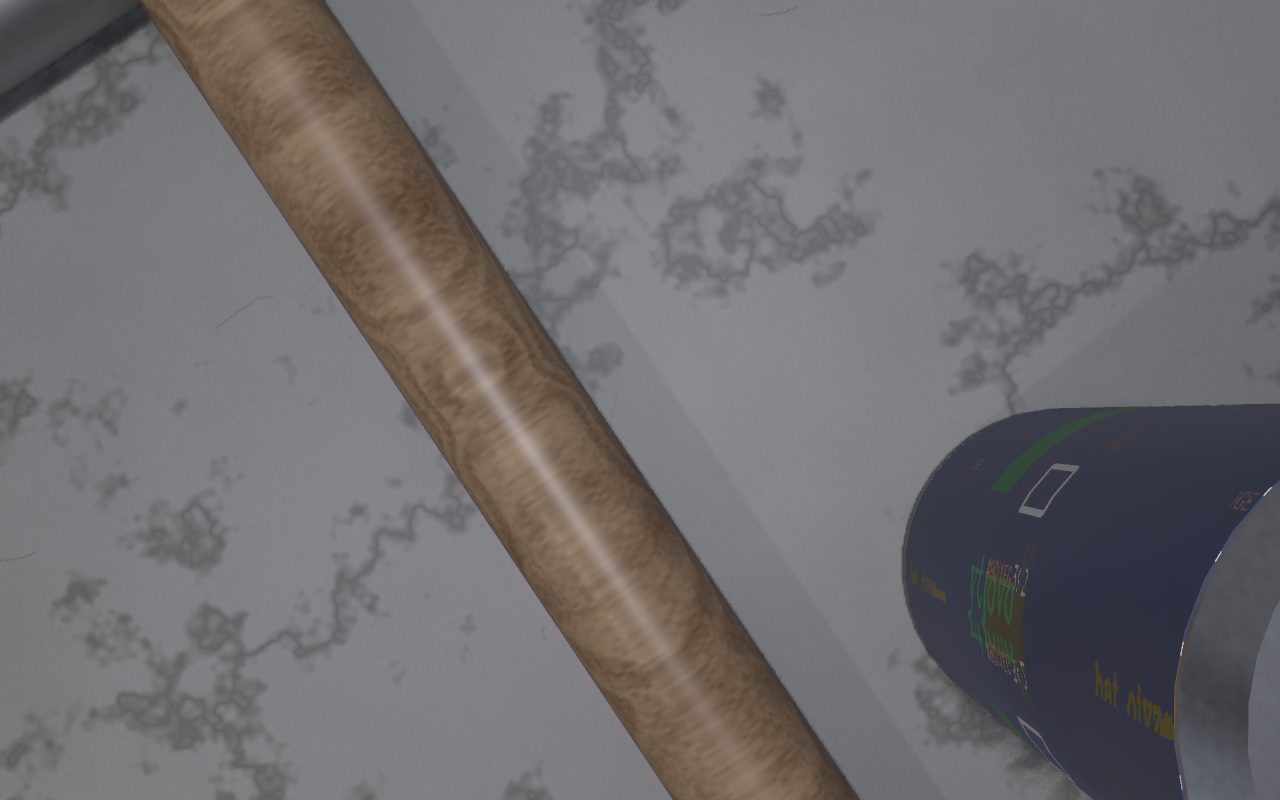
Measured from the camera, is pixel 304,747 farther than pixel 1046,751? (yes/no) yes
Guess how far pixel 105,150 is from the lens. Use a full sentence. The camera sees pixel 105,150 at a depth of 9.9in.
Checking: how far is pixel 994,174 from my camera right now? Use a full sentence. The distance between the lens and pixel 994,174 is 9.9in.
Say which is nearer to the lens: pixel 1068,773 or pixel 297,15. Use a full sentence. Between pixel 297,15 and pixel 1068,773, the nearer to the camera turns out to be pixel 1068,773.
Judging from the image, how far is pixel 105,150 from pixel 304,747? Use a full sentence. From pixel 105,150 to pixel 304,747 it is 4.2in.
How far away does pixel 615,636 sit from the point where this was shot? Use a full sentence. The z-distance from the camera to pixel 615,636 is 8.9in.
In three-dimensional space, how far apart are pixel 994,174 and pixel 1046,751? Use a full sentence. Between pixel 994,174 and pixel 1046,751, the distance is 4.3in.
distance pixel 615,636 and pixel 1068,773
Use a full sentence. The distance separating pixel 615,636 and pixel 1068,773 is roughly 3.0in.
